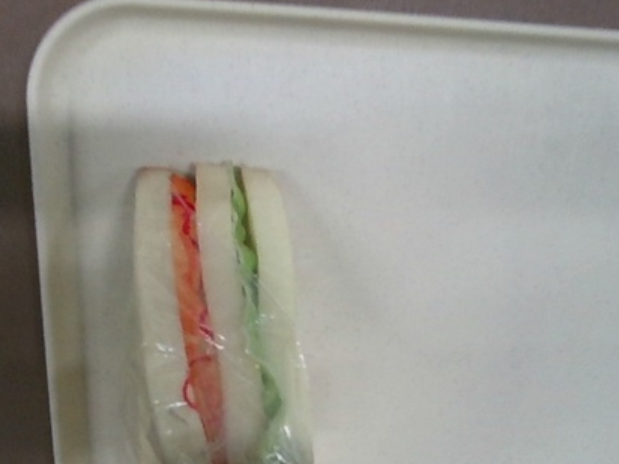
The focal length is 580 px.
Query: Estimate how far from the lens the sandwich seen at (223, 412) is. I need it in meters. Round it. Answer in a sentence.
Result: I'd estimate 0.14 m.
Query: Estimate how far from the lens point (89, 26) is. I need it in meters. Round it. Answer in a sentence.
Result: I'd estimate 0.20 m.
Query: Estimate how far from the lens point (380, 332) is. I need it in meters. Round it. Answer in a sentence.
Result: I'd estimate 0.24 m.
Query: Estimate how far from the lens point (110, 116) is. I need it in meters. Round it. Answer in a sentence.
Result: I'd estimate 0.21 m.
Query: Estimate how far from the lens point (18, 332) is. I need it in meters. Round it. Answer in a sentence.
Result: I'd estimate 0.22 m.
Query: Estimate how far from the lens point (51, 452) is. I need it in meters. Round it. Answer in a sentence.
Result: I'd estimate 0.23 m.
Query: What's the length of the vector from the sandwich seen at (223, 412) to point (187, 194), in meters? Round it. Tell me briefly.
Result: About 0.07 m.
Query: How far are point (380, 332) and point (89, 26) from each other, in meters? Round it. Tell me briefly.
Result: 0.16 m
